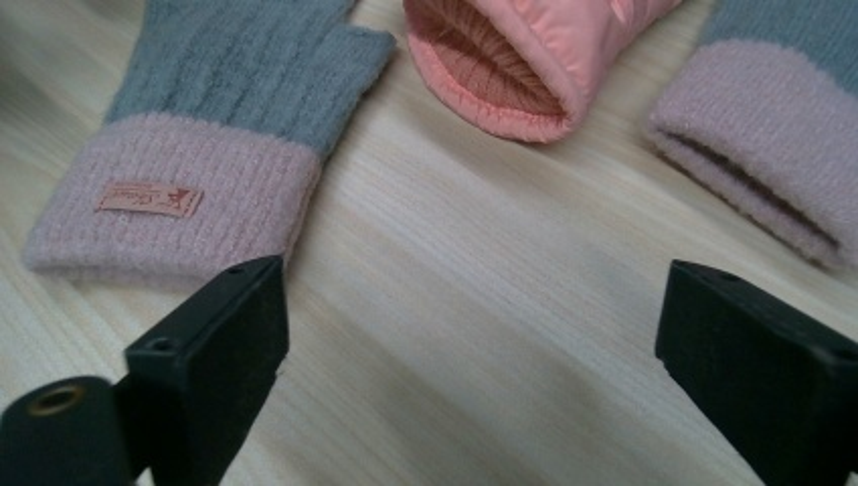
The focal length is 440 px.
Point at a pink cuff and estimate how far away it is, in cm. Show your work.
Position in the image: (247, 173)
Opposite edges: (59, 185), (298, 230)
Size in pixels = sqrt((298 - 59)^2 + (230 - 185)^2) = 243 px
Actual size: about 7.7 cm
Distance = focal length * actual size / size in pixels = 440 * 7.7 / 243 = 13.9 cm
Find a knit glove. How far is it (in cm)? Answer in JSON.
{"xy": [183, 191], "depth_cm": 13.4}
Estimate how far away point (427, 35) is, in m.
0.169
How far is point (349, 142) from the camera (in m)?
0.161
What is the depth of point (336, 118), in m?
0.155
